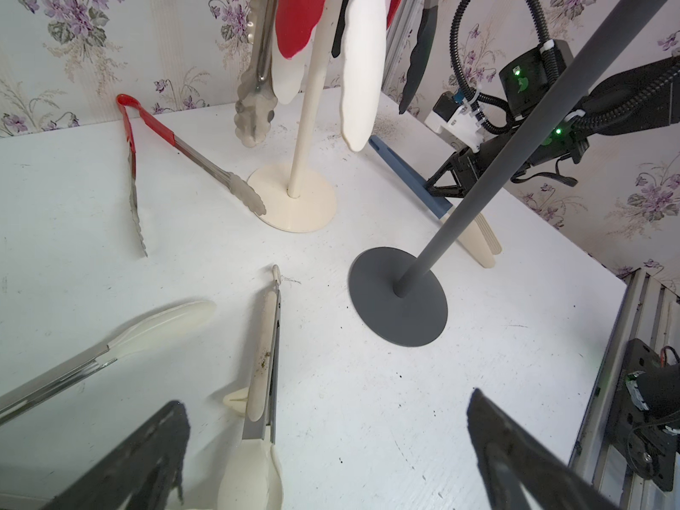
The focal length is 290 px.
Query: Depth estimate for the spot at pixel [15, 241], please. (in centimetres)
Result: 28.4
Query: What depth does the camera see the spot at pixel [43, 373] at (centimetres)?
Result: 23.2
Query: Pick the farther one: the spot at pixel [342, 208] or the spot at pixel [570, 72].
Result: spot at pixel [342, 208]
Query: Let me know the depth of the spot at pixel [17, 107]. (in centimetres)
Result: 36.1
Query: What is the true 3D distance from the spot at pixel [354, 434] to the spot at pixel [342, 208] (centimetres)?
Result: 29.0
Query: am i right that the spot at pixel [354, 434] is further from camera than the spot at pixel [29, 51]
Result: No
